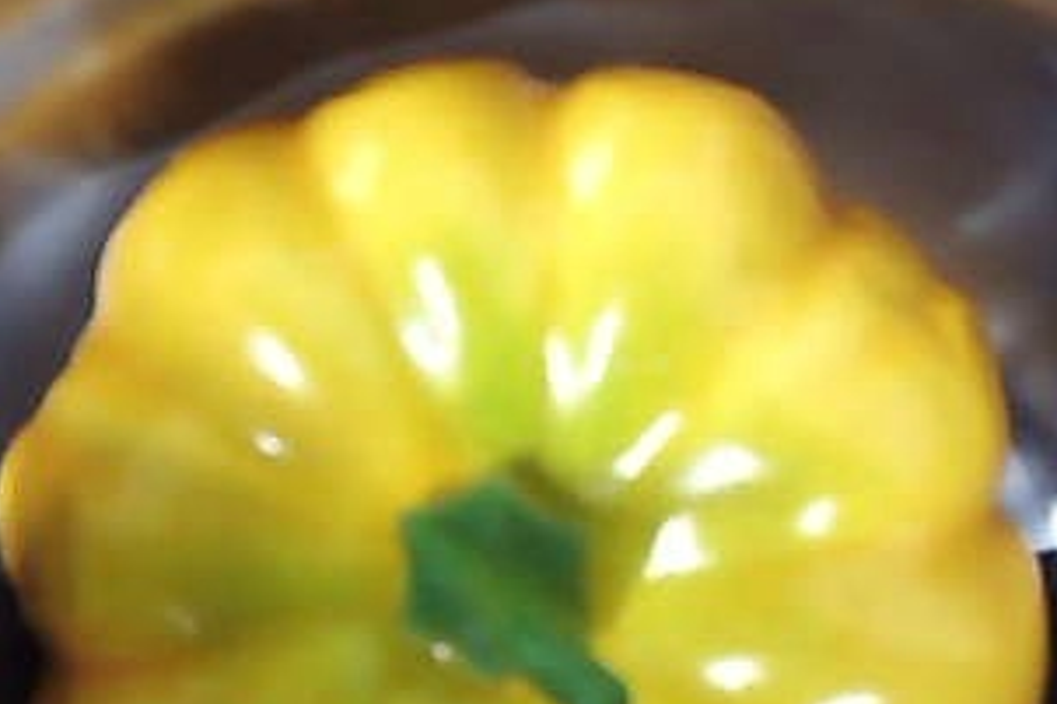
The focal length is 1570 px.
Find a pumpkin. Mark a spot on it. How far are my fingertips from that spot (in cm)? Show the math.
Where the fingertips would meet: pixel (540, 615), depth ≈ 12.3 cm
Pumpkin: pixel (523, 572), depth ≈ 10.1 cm
Ahead = object depth - fingertip depth = 10.1 - 12.3 = -2.2 cm
Right of the fingertips ≈ -0.1 cm
Down from the fingertips ≈ -0.8 cm
Distance = sqrt(ahead^2 + right^2 + down^2) = sqrt((-2.2)^2 + (-0.1)^2 + (-0.8)^2) = 2.3 cm
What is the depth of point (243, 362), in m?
0.108
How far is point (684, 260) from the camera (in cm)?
10.8
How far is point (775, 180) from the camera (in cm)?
11.0
